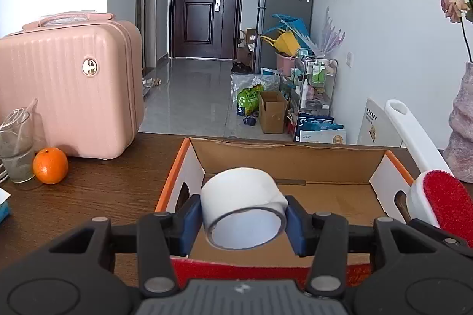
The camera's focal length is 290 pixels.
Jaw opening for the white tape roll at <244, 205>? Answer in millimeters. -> Probably around 40 millimeters.
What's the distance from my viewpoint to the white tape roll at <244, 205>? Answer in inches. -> Its depth is about 5 inches.
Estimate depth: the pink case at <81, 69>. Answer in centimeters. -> Approximately 38 centimeters.
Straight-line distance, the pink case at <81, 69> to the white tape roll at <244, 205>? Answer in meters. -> Straight line: 0.38 meters.
